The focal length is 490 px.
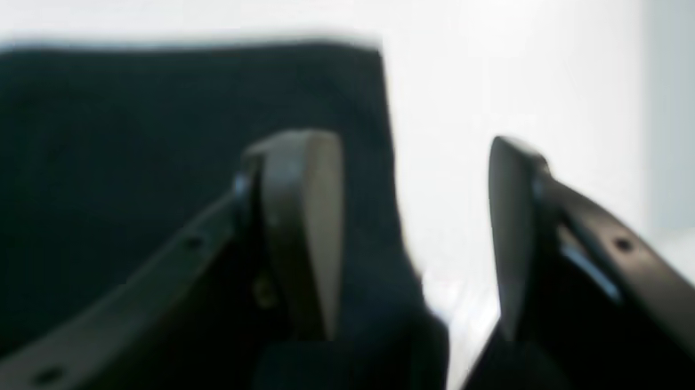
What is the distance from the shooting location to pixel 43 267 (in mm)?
207

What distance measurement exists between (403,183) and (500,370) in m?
0.086

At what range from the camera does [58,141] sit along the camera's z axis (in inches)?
8.87

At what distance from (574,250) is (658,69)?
0.687 ft

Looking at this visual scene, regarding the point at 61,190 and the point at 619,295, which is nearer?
the point at 619,295

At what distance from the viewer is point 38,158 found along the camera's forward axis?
222mm

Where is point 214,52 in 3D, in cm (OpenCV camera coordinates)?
(-6.2, -6.8, 24.5)

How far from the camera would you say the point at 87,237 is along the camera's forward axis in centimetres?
21.0

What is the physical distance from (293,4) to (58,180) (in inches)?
5.29

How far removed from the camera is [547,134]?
219 millimetres

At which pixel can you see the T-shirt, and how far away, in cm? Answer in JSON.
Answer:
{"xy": [108, 171], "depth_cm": 22.0}

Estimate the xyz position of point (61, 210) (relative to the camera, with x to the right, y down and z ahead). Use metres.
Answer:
(-0.113, 0.007, 0.213)

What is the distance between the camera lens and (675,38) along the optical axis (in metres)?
0.239

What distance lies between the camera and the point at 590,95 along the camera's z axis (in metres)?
0.227

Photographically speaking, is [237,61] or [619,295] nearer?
[619,295]

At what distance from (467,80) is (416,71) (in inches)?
0.99

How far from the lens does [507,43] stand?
0.241 meters
